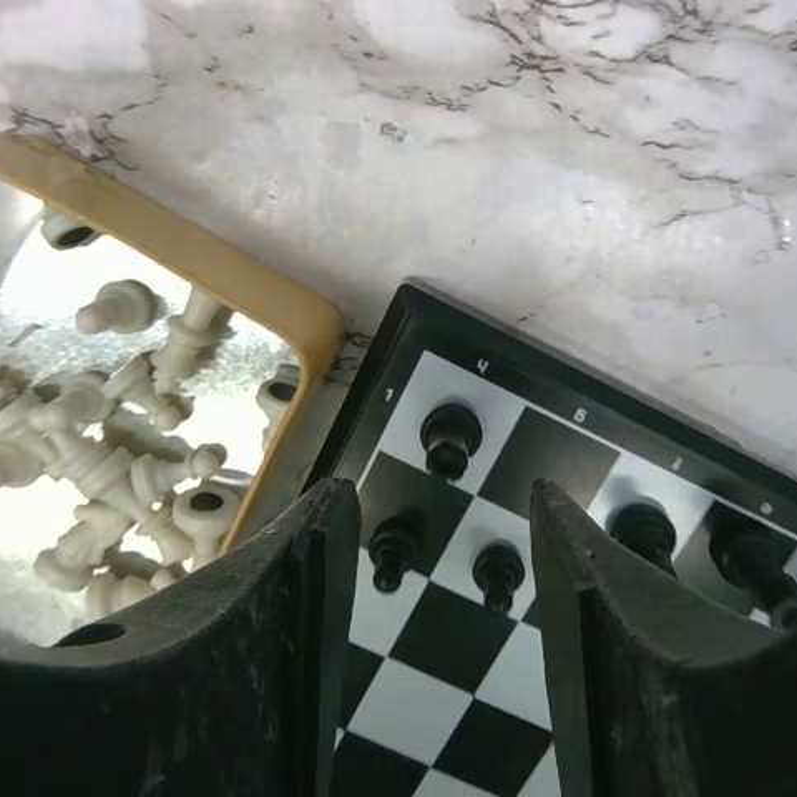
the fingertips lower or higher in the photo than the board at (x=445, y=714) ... Higher.
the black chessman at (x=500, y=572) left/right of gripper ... Right.
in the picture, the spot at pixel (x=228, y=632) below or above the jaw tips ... Below.
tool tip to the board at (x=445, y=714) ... 0.121 meters.
